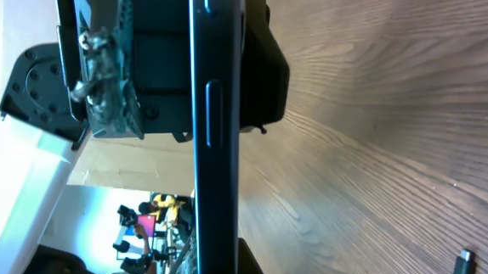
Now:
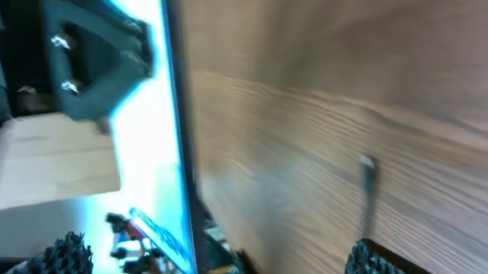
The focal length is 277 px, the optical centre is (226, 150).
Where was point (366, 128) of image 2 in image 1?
[469, 217]
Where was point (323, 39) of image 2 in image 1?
[430, 107]
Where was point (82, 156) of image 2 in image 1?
[123, 149]
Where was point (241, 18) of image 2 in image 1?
[324, 57]
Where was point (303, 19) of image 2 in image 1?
[407, 80]
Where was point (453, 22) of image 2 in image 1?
out of view
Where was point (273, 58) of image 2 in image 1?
[355, 107]
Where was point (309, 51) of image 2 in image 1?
[406, 114]
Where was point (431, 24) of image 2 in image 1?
out of view
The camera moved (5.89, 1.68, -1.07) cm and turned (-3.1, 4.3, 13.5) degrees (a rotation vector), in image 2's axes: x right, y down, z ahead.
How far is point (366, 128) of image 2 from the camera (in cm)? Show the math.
Match in image 1: (469, 217)
Lens distortion: small
Corrected for the turn = (469, 217) rotated by (3.1, -4.3, -13.5) degrees = (440, 146)
Parallax in x = 440 - 366 = 74 px
Pixels from centre = 440 - 226 = 214 px
Depth = (focal length · move right - pixels from centre · move ahead) / parallax = (277 · 5.89 - 214 · (-1.07)) / 74 = (1631.53 - (-228.98)) / 74 = 1860.51 / 74 = 25.1 cm
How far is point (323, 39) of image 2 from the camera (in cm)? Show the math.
Match in image 1: (430, 107)
Lens distortion: small
Corrected for the turn = (430, 107) rotated by (3.1, -4.3, -13.5) degrees = (386, 51)
Parallax in x = 386 - 323 = 63 px
Pixels from centre = 386 - 226 = 160 px
Depth = (focal length · move right - pixels from centre · move ahead) / parallax = (277 · 5.89 - 160 · (-1.07)) / 63 = (1631.53 - (-171.2)) / 63 = 1802.73 / 63 = 28.6 cm
